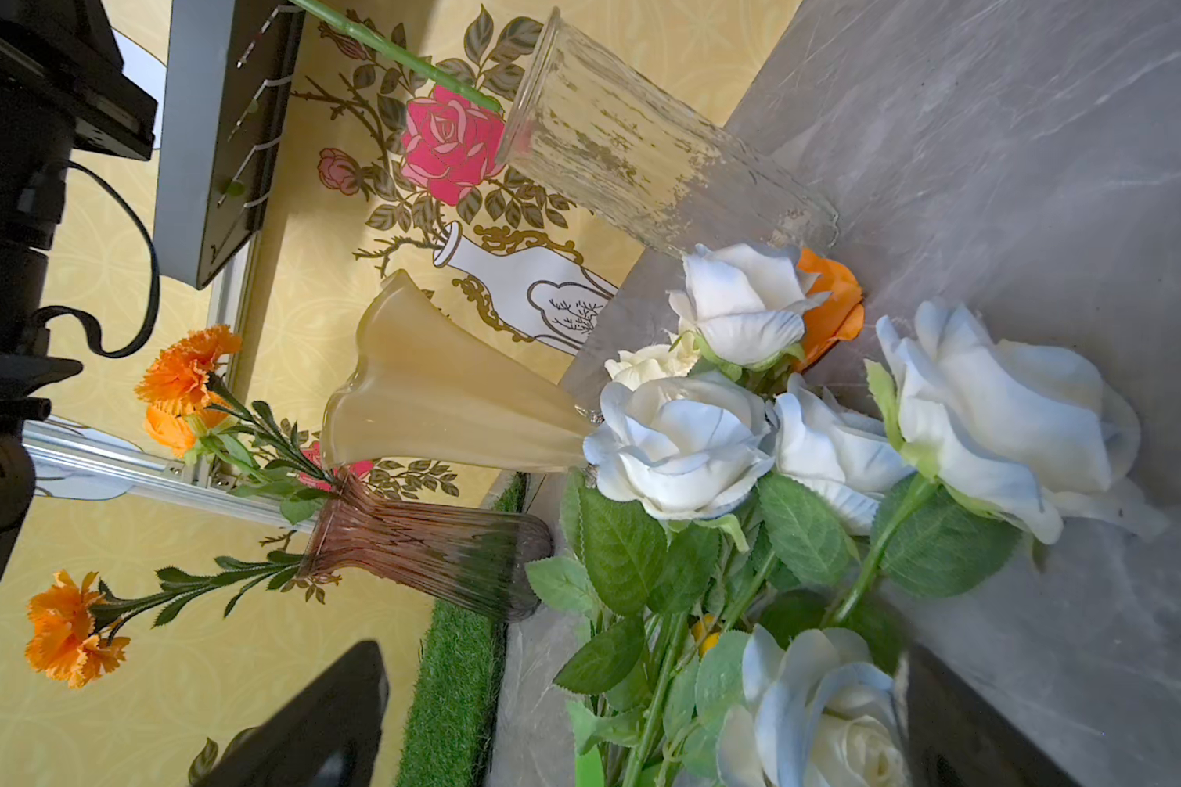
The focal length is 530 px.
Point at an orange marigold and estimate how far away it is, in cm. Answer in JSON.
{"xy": [171, 388], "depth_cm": 37.7}
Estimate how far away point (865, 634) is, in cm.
21.1
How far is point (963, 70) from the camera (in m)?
0.289
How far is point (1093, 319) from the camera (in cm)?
19.1
